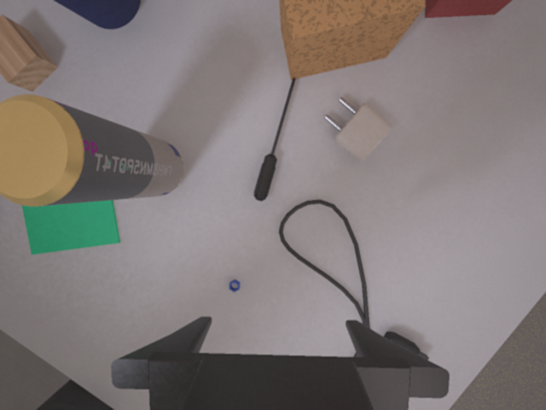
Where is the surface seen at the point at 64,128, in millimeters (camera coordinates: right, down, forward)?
(-96, -35, 127)

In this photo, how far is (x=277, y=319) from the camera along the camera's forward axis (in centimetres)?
26.5

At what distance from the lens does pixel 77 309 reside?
10.89 inches

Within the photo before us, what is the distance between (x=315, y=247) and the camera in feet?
0.85

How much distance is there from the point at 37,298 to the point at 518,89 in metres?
0.49

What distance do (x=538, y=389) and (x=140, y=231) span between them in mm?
1708

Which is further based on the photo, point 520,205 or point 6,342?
point 6,342

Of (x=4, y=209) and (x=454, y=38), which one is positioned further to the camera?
(x=4, y=209)

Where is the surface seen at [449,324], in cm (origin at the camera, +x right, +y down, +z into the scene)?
(16.3, 11.0, 25.6)

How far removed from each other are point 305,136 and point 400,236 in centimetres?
12.6

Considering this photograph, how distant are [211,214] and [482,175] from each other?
0.810ft

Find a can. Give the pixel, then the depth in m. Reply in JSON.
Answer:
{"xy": [78, 156], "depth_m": 0.130}

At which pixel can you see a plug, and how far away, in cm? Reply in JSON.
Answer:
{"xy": [360, 131], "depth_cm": 23.5}

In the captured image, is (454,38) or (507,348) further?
(507,348)

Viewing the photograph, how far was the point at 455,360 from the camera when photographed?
25.8 cm

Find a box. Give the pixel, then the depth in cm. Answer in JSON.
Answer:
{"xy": [342, 32], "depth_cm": 18.3}

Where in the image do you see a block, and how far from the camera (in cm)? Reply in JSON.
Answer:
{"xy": [22, 56], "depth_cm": 23.8}

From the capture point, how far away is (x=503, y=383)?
1173mm

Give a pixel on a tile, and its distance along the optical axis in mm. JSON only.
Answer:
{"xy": [71, 226], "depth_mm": 268}

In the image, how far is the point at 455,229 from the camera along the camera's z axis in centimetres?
25.0

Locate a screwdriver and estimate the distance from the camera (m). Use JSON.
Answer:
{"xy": [270, 159], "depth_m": 0.243}

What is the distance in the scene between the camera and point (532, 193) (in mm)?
244

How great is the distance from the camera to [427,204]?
0.820ft
